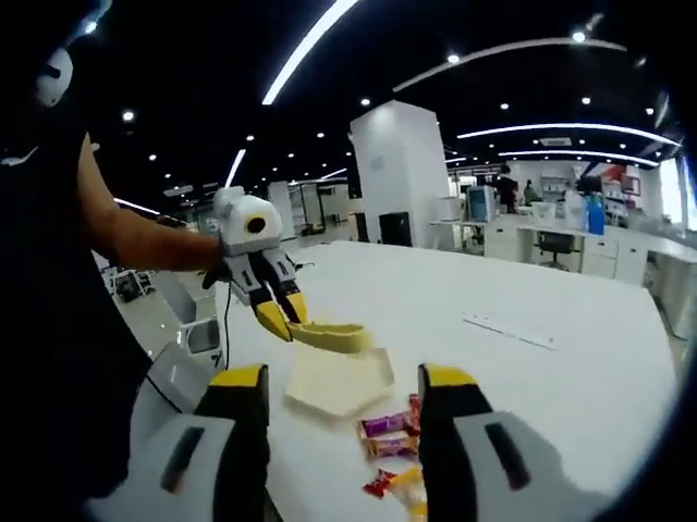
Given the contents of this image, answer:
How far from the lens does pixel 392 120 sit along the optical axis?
2669 mm

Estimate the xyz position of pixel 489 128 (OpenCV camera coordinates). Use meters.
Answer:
(3.089, -2.928, 3.467)

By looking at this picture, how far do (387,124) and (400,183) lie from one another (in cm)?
90.6

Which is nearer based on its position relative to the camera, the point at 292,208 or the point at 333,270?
the point at 333,270

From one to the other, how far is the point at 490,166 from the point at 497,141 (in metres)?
0.822

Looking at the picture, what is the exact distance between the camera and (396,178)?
2.960 meters

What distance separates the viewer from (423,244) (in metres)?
3.066

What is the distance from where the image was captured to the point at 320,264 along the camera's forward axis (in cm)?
135.2

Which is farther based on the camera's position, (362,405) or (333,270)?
(333,270)

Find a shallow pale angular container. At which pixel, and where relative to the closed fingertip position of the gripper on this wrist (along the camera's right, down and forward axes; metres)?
(340, 383), offset (-0.018, 0.173, 0.278)

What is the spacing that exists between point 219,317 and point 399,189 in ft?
9.275

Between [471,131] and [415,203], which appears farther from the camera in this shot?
[471,131]

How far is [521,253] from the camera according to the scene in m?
1.962

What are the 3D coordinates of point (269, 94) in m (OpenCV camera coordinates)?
(-0.848, -1.972, 1.962)

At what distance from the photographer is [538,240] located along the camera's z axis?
89.74 inches

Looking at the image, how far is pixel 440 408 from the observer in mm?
65

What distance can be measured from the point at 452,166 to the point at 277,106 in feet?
16.883

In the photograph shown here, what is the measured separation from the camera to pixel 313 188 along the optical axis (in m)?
5.800
